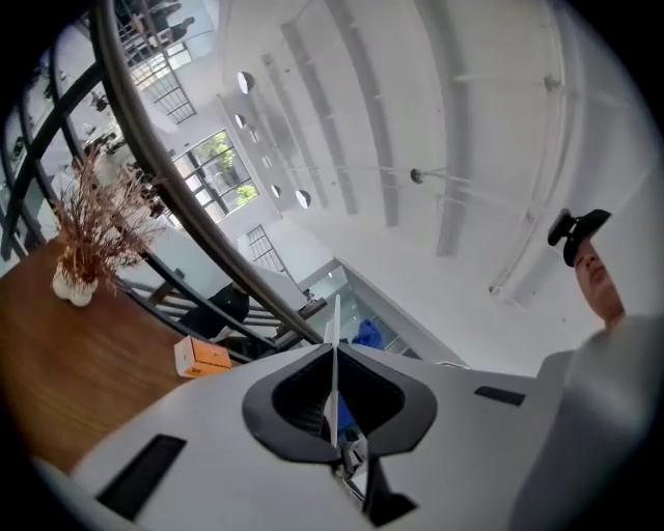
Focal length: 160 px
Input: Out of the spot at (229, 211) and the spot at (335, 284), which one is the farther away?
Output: The spot at (229, 211)
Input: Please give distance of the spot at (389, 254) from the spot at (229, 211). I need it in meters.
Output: 6.93 meters
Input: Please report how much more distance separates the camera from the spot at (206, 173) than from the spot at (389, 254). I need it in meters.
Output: 1.70 meters
